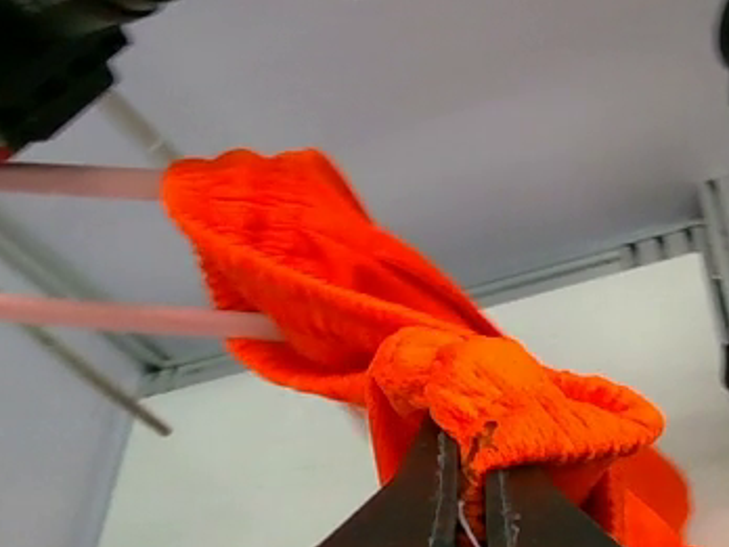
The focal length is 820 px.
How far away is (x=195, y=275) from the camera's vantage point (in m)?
1.017

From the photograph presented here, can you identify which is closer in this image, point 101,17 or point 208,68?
point 101,17

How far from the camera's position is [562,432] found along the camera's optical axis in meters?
0.118

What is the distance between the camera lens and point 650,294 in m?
0.781

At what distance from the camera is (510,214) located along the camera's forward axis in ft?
2.883

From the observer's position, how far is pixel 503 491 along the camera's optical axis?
9.9 cm

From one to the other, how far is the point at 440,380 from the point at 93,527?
93.7 cm

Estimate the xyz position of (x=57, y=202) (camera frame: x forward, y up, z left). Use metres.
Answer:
(0.945, 0.075, 0.327)

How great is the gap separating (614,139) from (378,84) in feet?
0.773

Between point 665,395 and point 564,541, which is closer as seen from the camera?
point 564,541

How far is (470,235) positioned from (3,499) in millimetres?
562

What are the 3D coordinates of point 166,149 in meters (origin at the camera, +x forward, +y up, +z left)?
(0.698, 0.099, 0.157)

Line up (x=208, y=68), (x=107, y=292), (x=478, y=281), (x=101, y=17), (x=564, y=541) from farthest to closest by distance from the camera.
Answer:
1. (x=107, y=292)
2. (x=478, y=281)
3. (x=208, y=68)
4. (x=101, y=17)
5. (x=564, y=541)

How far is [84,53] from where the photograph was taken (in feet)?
0.933

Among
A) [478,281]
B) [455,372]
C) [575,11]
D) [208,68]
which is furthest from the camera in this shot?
[478,281]

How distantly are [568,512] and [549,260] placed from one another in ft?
2.780

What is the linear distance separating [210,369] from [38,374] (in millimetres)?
189

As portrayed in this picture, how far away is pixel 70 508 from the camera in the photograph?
0.961 metres

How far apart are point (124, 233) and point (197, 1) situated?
335 millimetres

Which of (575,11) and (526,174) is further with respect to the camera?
(526,174)

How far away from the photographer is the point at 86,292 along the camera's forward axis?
1.042 m

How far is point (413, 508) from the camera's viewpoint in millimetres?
95

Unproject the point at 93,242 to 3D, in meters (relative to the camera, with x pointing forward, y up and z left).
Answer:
(0.990, 0.034, 0.305)
